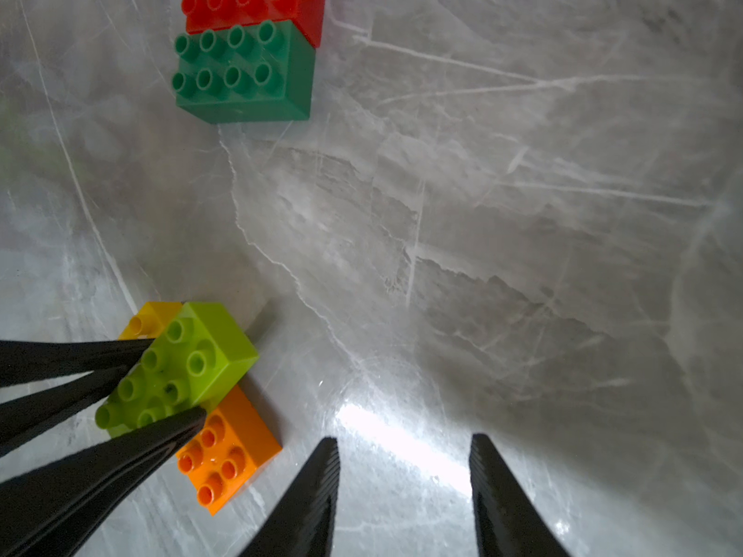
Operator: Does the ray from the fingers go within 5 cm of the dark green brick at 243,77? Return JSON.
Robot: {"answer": false}
